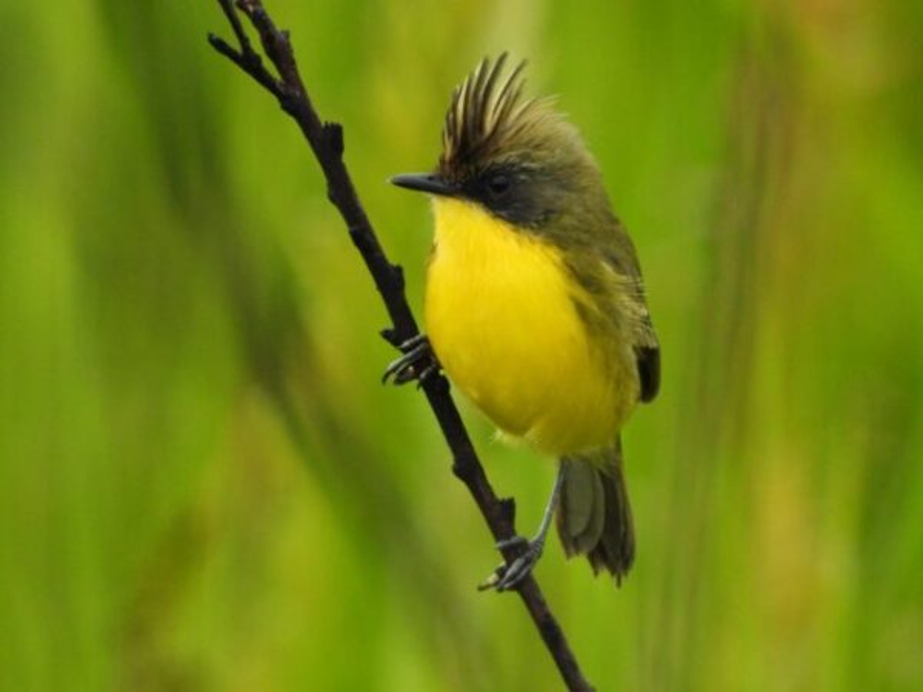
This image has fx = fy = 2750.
For the small yellow bird at [539, 308], the width is 50 millimetres.
The small yellow bird at [539, 308] is at a depth of 494 millimetres.
